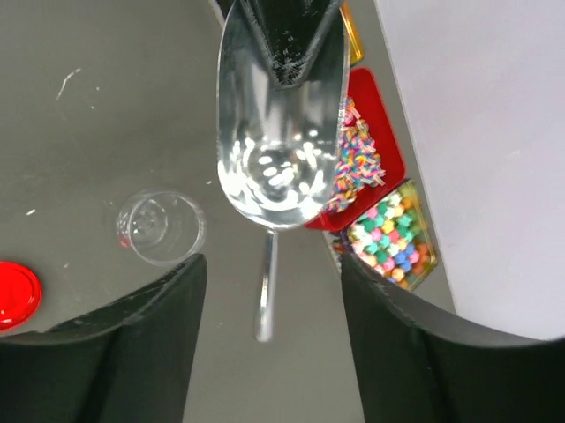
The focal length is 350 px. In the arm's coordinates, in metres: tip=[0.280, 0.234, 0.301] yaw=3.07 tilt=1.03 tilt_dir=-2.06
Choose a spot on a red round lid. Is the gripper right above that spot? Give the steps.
Red round lid: at (13, 295)
Spot straight below the gripper: (132, 237)
Error right in the image ~ -0.106 m
Error up in the image ~ -0.054 m
Image right, in the arm's axes = (cos(yaw), sin(yaw)) = (cos(3.07), sin(3.07)) = (-0.997, 0.072)
Image up, in the arm's axes = (-sin(yaw), cos(yaw)) = (-0.072, -0.997)
Move = error right * image right + error up * image up = -0.106 * (-0.997, 0.072) + (-0.054) * (-0.072, -0.997) = (0.110, 0.046) m
New position = tip + move = (0.280, 0.234) + (0.110, 0.046) = (0.390, 0.280) m
Length of the move = sqrt(0.110**2 + 0.046**2) = 0.119 m
Lined up (within 0.02 m)? 0.119 >= 0.02, so no
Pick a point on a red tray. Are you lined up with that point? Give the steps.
Red tray: at (357, 162)
Spot straight below the gripper: (132, 237)
Error right in the image ~ 0.309 m
Error up in the image ~ 0.109 m
Image right, in the arm's axes = (cos(yaw), sin(yaw)) = (cos(3.07), sin(3.07)) = (-0.997, 0.072)
Image up, in the arm's axes = (-sin(yaw), cos(yaw)) = (-0.072, -0.997)
Move = error right * image right + error up * image up = 0.309 * (-0.997, 0.072) + 0.109 * (-0.072, -0.997) = (-0.316, -0.086) m
New position = tip + move = (0.280, 0.234) + (-0.316, -0.086) = (-0.036, 0.148) m
Length of the move = sqrt((-0.316)**2 + (-0.086)**2) = 0.327 m
Lined up (within 0.02 m)? 0.327 >= 0.02, so no
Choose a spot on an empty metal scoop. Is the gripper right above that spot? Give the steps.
Empty metal scoop: at (278, 159)
Spot straight below the gripper: (132, 237)
Error right in the image ~ 0.007 m
Error up in the image ~ 0.046 m
Image right, in the arm's axes = (cos(yaw), sin(yaw)) = (cos(3.07), sin(3.07)) = (-0.997, 0.072)
Image up, in the arm's axes = (-sin(yaw), cos(yaw)) = (-0.072, -0.997)
Move = error right * image right + error up * image up = 0.007 * (-0.997, 0.072) + 0.046 * (-0.072, -0.997) = (-0.010, -0.045) m
New position = tip + move = (0.280, 0.234) + (-0.010, -0.045) = (0.270, 0.189) m
Length of the move = sqrt((-0.010)**2 + (-0.045)**2) = 0.046 m
Lined up (within 0.02 m)? 0.046 >= 0.02, so no
